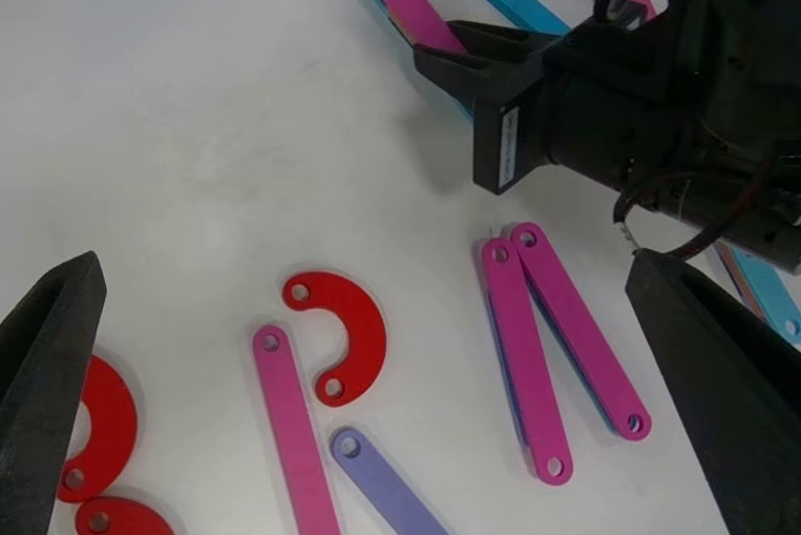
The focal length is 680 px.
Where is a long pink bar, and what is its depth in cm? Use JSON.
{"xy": [589, 348], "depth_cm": 35.8}
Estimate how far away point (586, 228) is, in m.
0.385
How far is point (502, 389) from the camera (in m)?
0.356
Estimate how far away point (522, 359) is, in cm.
35.0
